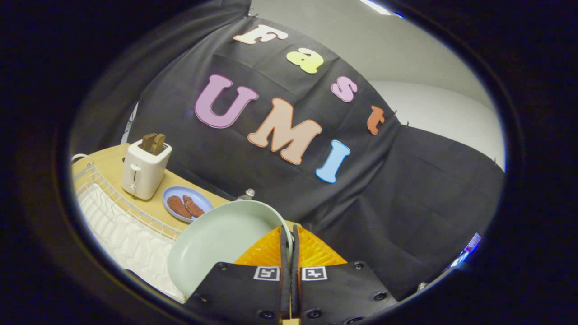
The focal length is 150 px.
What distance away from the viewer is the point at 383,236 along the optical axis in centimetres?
80.2

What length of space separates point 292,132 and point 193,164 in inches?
23.61

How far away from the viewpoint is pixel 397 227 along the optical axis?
0.773 meters

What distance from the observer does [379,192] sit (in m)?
1.023

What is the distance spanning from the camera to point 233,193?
2.601ft

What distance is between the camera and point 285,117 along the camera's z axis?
80.0cm

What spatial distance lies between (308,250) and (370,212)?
1.117 meters

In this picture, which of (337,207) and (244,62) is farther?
(337,207)

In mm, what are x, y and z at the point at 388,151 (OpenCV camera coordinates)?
(888, -179, 1154)

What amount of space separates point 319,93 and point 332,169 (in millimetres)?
601

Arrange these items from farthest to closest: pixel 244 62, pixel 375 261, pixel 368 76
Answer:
1. pixel 368 76
2. pixel 375 261
3. pixel 244 62

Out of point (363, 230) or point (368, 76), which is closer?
point (363, 230)

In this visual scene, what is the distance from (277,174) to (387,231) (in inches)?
35.68

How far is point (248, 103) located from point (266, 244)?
0.804 m

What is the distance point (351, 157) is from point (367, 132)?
0.296 m

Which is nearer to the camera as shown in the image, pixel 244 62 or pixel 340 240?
pixel 244 62

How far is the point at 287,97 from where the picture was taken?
77.8 centimetres

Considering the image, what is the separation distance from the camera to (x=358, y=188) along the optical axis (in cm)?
107.7

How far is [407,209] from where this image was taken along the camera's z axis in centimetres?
79.3

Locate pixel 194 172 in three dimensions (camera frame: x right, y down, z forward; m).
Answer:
(-0.540, 0.027, 0.698)

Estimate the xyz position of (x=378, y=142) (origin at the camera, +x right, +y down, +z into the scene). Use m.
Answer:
(0.761, -0.261, 1.124)

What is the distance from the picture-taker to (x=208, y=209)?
0.507 m

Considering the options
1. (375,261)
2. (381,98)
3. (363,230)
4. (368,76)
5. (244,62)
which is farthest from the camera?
(368,76)
